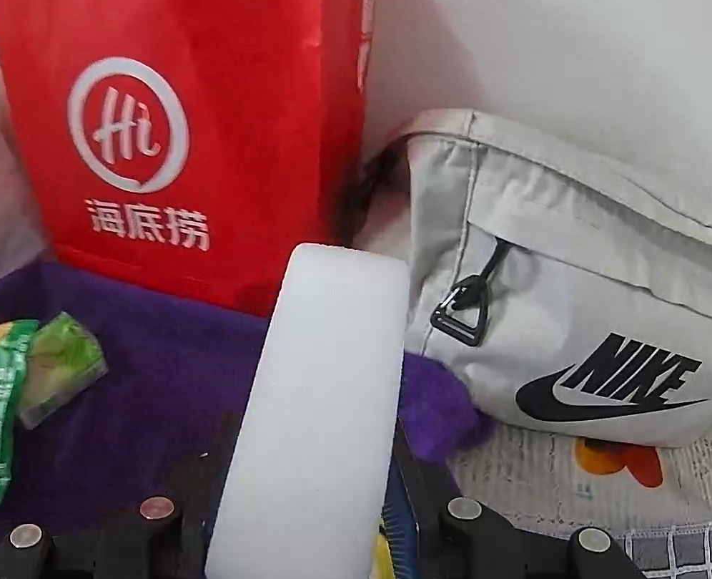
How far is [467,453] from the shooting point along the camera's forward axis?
0.259 meters

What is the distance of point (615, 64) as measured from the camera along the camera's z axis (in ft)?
0.830

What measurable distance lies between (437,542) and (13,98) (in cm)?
32.8

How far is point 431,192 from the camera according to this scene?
23.2 centimetres

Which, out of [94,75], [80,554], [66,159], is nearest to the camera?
[80,554]

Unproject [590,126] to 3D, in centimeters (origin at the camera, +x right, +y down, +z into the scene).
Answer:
(18.1, -12.5, 28.7)

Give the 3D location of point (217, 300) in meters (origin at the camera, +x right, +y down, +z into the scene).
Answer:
(-0.091, 0.007, 0.281)

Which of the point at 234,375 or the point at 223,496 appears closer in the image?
the point at 223,496

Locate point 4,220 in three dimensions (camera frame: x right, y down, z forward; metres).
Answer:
(-0.281, -0.061, 0.270)

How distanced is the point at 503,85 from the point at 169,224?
249mm

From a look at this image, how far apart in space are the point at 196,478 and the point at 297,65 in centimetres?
17.5

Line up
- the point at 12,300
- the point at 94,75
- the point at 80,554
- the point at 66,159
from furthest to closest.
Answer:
the point at 12,300 > the point at 66,159 > the point at 94,75 > the point at 80,554

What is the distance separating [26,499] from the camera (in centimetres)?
18.2

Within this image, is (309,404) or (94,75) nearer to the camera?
(309,404)

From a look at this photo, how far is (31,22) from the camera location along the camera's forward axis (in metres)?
0.171

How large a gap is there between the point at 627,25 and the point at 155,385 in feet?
1.369

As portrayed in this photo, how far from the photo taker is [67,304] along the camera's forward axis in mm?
287

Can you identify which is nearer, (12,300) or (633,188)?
(633,188)

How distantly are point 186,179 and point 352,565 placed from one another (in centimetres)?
21.6

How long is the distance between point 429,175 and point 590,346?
0.130 meters

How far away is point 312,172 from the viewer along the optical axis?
219mm

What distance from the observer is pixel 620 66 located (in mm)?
253

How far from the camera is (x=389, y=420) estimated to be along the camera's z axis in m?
0.087
